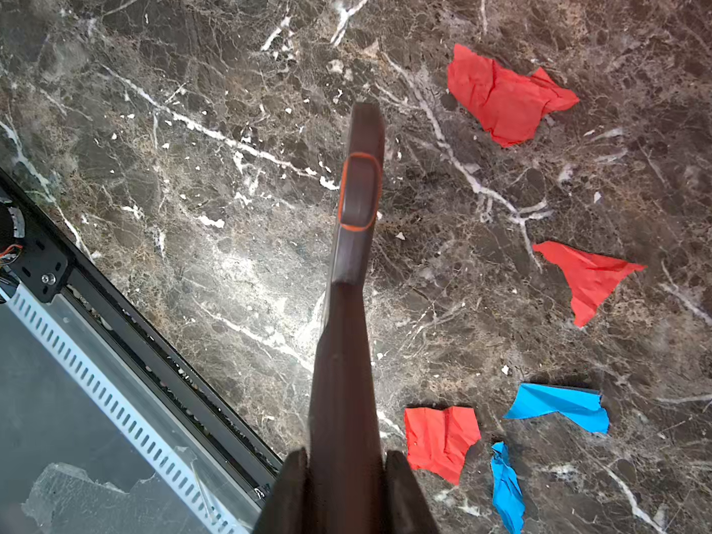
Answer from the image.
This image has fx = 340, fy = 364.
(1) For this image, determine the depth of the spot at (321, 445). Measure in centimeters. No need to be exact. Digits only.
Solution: 9
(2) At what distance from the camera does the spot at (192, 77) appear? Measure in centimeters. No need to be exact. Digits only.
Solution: 36
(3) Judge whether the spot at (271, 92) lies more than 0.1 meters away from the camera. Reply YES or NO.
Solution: YES
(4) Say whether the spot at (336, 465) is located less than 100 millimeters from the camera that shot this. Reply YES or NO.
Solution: YES
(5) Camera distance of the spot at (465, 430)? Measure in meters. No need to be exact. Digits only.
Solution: 0.32
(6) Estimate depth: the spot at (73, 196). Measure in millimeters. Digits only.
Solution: 394
